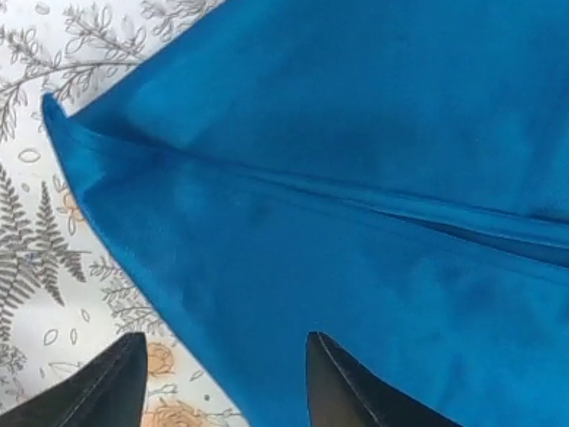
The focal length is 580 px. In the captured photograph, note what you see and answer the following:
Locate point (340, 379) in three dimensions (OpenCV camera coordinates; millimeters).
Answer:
(10, 31, 106)

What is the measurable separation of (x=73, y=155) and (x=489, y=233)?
6.24 inches

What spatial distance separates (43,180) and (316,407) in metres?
0.176

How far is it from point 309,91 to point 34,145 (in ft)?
0.397

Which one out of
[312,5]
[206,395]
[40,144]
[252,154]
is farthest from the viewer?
[206,395]

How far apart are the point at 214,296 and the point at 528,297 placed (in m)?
0.121

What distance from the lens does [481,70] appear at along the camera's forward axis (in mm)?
201

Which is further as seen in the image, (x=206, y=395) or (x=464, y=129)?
(x=206, y=395)

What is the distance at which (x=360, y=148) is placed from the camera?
0.216 meters

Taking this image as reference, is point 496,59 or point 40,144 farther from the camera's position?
point 40,144

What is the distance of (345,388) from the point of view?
10.1 cm

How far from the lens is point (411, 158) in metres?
0.215

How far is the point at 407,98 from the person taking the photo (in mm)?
209

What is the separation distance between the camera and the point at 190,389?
0.882ft

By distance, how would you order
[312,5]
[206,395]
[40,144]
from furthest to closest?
[206,395] > [40,144] > [312,5]

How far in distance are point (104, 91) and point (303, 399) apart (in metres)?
0.154

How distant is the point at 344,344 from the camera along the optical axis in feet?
0.778

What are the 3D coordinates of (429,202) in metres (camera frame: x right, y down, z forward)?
(0.052, -0.003, 0.217)

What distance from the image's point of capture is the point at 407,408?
0.093m

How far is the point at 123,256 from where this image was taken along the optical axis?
9.00 inches

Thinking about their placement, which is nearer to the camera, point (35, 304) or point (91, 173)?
point (91, 173)

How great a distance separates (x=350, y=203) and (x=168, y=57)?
0.086 meters

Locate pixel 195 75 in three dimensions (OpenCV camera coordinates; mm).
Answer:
(-32, -49, 211)
